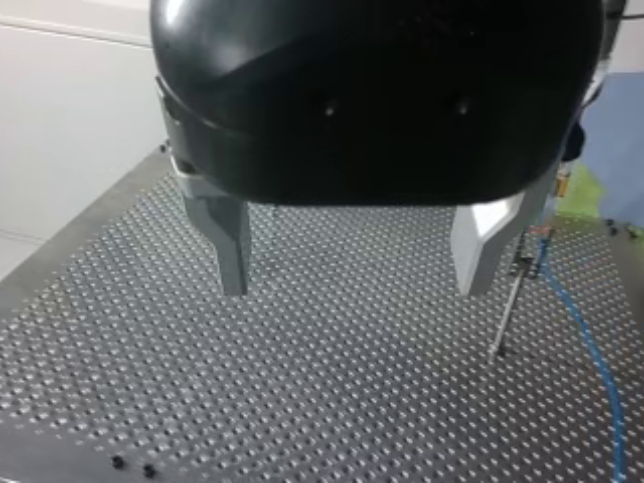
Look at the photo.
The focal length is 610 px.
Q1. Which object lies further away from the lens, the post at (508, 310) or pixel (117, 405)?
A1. The post at (508, 310) is further away.

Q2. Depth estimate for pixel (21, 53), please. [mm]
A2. Its depth is about 1626 millimetres.

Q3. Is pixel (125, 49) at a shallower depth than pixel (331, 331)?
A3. No

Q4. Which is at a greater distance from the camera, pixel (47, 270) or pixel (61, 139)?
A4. Pixel (61, 139) is deeper.

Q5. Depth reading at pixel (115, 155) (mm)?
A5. I'd estimate 1727 millimetres.

